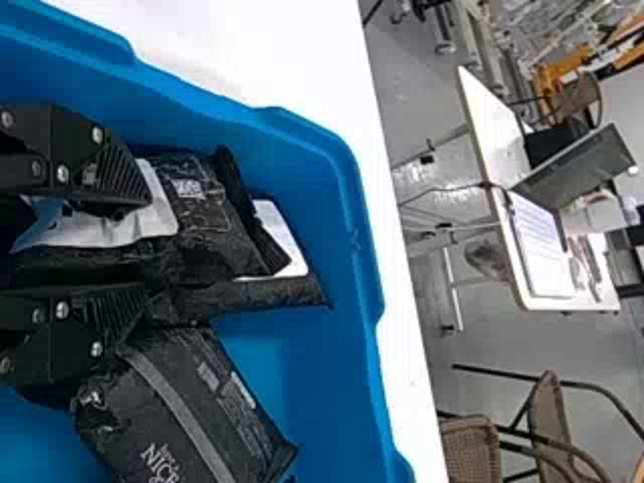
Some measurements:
How far away does the point at <343, 29> sit from the point where this was shot in centimeters? Reply in plain English.
Answer:
Looking through the camera, the point at <343, 29> is about 51.3 cm away.
Given the point at <419, 111> and the point at <123, 123>, return the one closer to the camera. Reply in plain English.
Answer:
Of the point at <419, 111> and the point at <123, 123>, the lower depth value goes to the point at <123, 123>.
How far does the camera sit from the point at <347, 294> in centimeters? Reply in plain English.
Answer:
Relative to the camera, the point at <347, 294> sits at a depth of 27.6 cm.
What's nearer the camera in this picture, the point at <516, 61> or the point at <484, 357>? Reply in plain English.
Answer:
The point at <516, 61> and the point at <484, 357> differ in depth, and the closer of them is the point at <484, 357>.
Guess how far the point at <15, 443> is from the lens. (Unit: centimeters) Reply in plain English.
Answer:
The point at <15, 443> has a depth from the camera of 17.0 cm.
